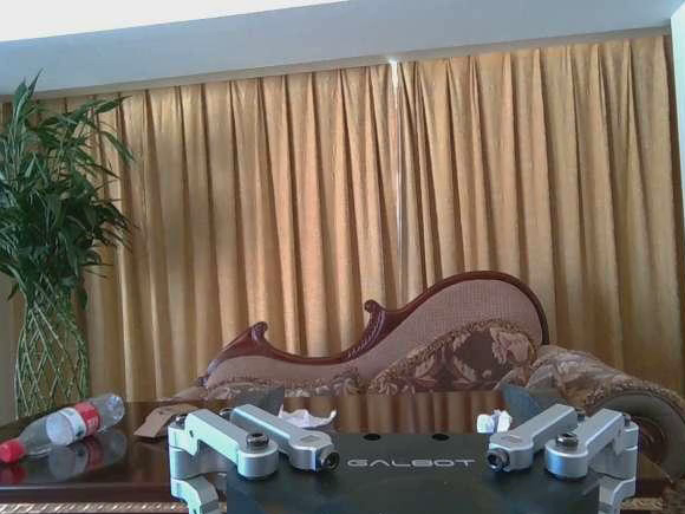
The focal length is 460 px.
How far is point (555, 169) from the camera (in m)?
2.705
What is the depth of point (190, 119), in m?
2.867
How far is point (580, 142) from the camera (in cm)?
270.0
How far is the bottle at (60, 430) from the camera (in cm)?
79.2
